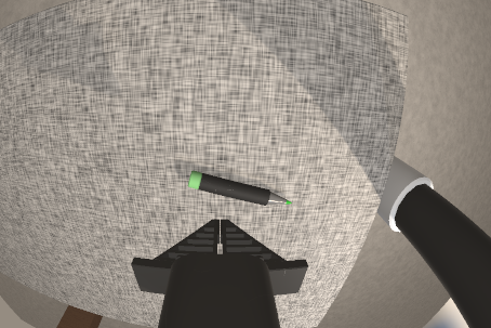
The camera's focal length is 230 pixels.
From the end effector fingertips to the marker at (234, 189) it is 8 cm.
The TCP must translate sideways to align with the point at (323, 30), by 10 cm to the right.
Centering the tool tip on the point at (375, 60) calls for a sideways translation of 17 cm to the right.
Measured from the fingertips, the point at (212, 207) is 11 cm away.
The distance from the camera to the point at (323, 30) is 19 cm.
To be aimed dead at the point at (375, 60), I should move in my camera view up.
